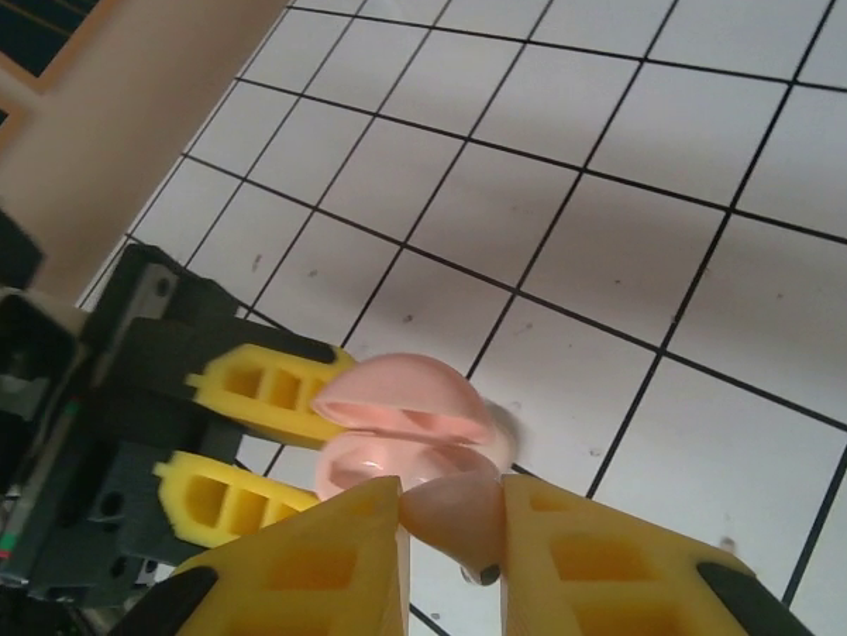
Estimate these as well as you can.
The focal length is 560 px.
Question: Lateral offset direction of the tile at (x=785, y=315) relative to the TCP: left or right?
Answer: Right

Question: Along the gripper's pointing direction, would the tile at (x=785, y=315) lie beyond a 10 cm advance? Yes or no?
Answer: Yes

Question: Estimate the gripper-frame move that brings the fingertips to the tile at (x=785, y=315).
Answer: Right 19.0 cm, down 7.1 cm and forward 20.5 cm

